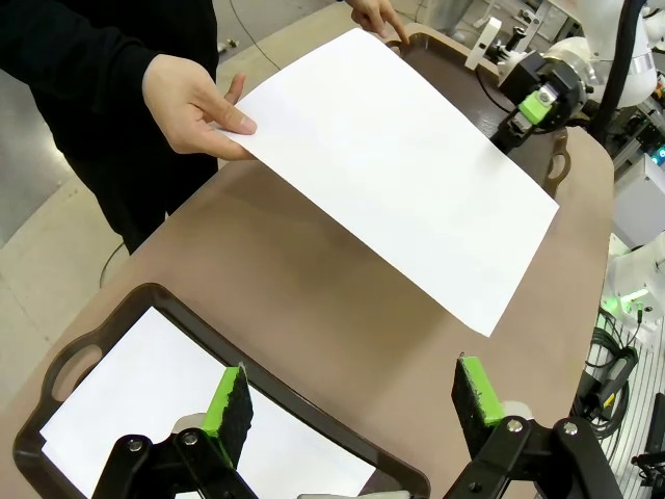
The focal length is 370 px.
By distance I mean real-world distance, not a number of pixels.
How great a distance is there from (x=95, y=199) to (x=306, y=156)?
156.1 centimetres

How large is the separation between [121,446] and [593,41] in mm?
589

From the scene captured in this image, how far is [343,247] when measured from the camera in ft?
1.535

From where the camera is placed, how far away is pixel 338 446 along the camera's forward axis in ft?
1.199

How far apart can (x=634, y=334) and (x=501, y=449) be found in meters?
0.903

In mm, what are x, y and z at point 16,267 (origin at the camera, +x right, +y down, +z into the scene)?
(-1419, 4, 1216)

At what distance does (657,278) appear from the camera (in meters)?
0.618

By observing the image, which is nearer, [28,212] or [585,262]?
[585,262]

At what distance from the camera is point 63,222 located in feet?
4.421

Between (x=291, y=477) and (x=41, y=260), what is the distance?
1558mm

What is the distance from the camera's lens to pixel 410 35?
675 millimetres

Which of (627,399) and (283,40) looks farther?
(283,40)

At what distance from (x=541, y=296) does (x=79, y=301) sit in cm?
153.0

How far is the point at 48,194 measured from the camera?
1.356 meters

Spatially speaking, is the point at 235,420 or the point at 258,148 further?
the point at 258,148

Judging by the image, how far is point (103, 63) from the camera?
0.277m

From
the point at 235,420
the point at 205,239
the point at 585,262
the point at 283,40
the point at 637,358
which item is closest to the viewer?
the point at 235,420

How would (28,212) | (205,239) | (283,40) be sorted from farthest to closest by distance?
(283,40), (28,212), (205,239)

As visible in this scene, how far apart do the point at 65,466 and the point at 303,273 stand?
367mm

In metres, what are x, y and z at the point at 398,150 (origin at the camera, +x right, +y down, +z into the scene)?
(0.056, -0.108, 0.333)

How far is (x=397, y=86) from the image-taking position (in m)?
0.353

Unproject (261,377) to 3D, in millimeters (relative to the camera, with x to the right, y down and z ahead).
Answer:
(-80, 116, 373)

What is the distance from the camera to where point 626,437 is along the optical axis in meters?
0.596
